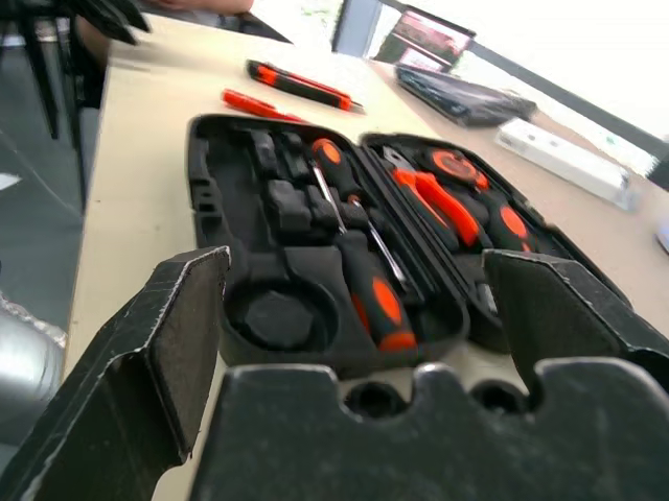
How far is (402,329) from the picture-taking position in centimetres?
21.6

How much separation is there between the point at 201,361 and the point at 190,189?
202 mm

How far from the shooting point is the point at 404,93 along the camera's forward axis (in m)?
0.662

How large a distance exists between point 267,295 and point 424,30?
3.215ft

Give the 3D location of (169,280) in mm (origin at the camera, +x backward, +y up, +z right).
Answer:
(-72, -5, -28)

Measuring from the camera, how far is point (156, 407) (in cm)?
6.2

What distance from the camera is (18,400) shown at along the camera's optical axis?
35.4 cm

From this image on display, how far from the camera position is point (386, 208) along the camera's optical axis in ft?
1.014

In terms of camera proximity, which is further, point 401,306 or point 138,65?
point 138,65

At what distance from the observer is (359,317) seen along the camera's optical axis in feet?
0.711

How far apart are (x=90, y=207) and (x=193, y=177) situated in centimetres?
6.7

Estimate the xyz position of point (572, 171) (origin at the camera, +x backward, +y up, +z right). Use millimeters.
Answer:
(-526, 101, 313)

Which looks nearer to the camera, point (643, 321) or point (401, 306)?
point (643, 321)

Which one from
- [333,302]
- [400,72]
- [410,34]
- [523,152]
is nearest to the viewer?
[333,302]

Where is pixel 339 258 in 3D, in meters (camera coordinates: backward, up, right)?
(-0.249, -0.005, 0.006)

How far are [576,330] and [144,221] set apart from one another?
0.250m

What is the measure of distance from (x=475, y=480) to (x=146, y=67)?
20.29 inches

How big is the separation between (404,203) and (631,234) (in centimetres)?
32.6

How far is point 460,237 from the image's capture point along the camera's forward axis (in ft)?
1.026

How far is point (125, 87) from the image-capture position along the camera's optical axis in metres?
0.401

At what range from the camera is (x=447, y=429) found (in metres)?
0.045

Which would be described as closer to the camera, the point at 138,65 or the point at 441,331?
the point at 441,331

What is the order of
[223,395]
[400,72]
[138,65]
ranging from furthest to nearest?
[400,72] > [138,65] > [223,395]
